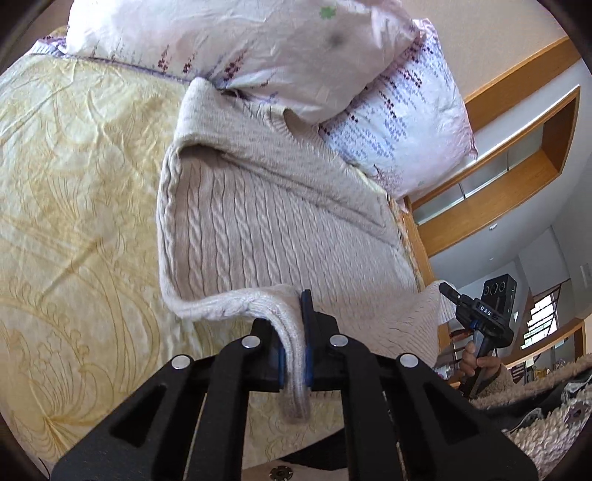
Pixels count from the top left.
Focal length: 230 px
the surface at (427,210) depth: 1.648 m
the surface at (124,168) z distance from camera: 0.147 m
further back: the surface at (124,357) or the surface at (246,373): The surface at (124,357)
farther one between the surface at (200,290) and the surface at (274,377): The surface at (200,290)
